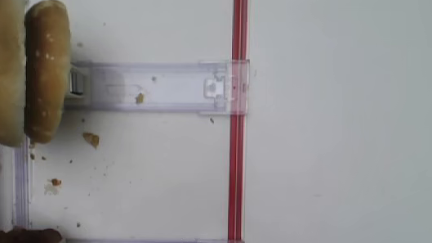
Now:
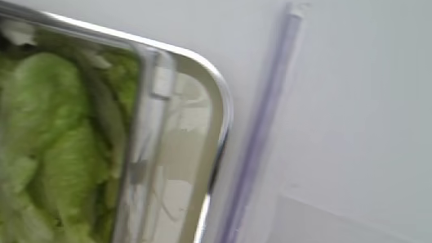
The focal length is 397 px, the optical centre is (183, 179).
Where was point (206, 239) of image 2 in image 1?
out of view
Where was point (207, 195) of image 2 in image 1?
out of view
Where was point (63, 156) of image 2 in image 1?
out of view
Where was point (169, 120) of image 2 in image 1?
out of view
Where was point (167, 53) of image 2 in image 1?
out of view
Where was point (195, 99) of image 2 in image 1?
out of view
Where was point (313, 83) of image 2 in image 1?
out of view
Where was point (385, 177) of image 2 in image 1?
out of view
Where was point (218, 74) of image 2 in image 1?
out of view
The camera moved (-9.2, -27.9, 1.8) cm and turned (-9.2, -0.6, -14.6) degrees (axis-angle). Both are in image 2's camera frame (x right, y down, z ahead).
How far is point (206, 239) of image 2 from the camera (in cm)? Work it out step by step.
Same point in image 1: out of view, so can't triangulate
Estimated depth ~ 24.2 cm
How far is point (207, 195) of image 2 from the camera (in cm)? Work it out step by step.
Same point in image 1: out of view, so can't triangulate
Estimated depth ~ 23.6 cm
